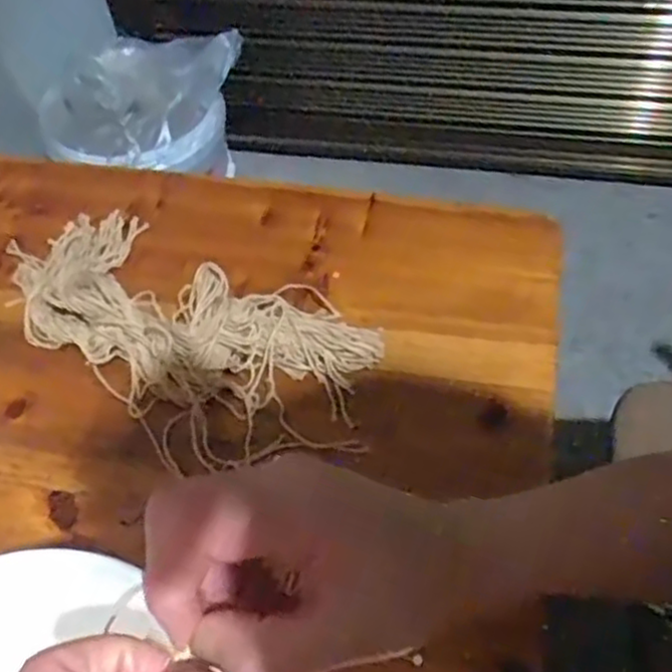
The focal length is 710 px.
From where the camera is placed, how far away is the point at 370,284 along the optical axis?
0.506 metres

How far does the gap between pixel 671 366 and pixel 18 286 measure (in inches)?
43.88

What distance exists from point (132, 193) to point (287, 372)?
0.744ft

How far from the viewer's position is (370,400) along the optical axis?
0.450 m

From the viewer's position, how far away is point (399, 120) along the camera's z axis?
1.531 m

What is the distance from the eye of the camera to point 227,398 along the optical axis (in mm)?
450

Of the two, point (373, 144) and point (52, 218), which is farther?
point (373, 144)

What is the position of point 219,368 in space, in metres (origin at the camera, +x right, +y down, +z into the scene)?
(-0.074, 0.020, 0.448)

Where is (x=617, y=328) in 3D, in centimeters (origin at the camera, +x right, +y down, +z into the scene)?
(50.9, -1.3, 128.5)

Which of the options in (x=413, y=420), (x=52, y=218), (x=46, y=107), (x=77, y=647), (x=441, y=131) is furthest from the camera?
(x=441, y=131)

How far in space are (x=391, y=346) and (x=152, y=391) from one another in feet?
0.518

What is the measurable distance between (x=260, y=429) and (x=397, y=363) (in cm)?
9.8

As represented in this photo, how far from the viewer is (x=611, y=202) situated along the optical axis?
1.436 m

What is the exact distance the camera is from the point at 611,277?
133.9cm

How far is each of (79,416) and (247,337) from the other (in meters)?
0.121

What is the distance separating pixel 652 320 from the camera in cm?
128.9

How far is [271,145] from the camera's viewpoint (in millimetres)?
1644

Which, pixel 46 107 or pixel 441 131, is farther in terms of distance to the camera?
pixel 441 131

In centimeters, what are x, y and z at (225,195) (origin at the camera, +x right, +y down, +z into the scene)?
(-8.9, -11.3, 56.7)

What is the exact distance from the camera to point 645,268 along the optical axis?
1.359 meters

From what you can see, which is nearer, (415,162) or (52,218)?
(52,218)

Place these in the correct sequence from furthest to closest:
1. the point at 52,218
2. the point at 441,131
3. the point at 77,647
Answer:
the point at 441,131 → the point at 52,218 → the point at 77,647

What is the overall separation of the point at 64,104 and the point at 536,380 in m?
1.020
